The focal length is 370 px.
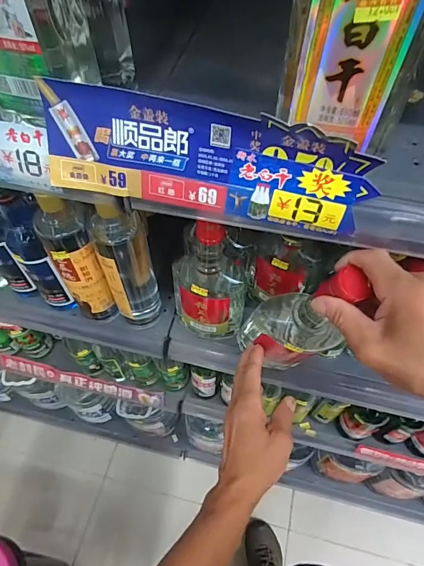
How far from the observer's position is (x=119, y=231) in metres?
0.44

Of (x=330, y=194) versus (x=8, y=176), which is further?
(x=8, y=176)

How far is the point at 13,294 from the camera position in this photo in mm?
618

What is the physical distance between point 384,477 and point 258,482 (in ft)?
2.65

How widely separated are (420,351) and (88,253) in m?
0.37

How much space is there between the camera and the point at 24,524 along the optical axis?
3.739 feet

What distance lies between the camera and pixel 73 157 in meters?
0.29

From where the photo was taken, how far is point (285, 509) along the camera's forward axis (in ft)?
3.84

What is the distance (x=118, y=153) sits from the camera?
28.1 cm

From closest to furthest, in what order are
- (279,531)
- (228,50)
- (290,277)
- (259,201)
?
1. (259,201)
2. (228,50)
3. (290,277)
4. (279,531)

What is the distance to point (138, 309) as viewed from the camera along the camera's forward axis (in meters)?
0.55

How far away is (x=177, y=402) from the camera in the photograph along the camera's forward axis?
85.9 centimetres

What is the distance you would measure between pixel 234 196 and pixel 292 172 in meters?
0.05

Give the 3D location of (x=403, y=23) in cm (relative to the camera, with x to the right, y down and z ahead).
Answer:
(9.8, -13.2, 19.0)

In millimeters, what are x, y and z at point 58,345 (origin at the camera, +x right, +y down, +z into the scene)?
(-375, 154, 915)

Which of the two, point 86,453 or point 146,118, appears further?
point 86,453

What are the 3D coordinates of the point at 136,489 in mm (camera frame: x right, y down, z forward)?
(-234, 644, 1166)

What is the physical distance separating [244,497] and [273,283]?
0.929 ft

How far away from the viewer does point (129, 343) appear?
606 millimetres

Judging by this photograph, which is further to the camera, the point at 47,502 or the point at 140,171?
the point at 47,502

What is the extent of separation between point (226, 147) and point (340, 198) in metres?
0.09

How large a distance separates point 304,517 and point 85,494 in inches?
27.51

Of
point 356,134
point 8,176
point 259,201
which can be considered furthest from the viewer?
point 8,176
